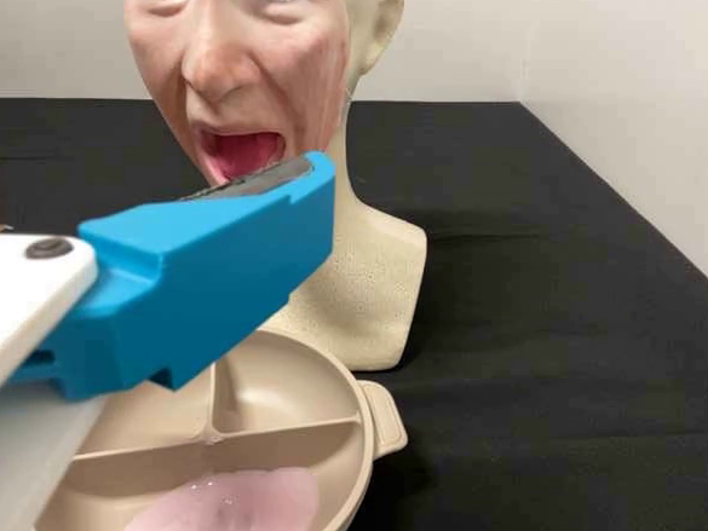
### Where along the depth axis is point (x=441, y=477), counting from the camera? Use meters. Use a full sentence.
The range from the camera to point (x=441, y=477) is 0.305 meters.

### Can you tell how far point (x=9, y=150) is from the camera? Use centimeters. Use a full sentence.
The depth of point (x=9, y=150) is 70.9 centimeters.

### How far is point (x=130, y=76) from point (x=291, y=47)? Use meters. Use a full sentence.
The distance of point (x=130, y=76) from point (x=291, y=47) is about 0.741 meters.

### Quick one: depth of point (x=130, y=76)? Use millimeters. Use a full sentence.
The distance between the lens and point (x=130, y=76) is 866 millimeters.

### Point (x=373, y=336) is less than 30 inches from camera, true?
Yes.

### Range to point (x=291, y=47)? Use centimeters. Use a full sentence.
The camera is separated from point (x=291, y=47) by 24.1 centimeters.

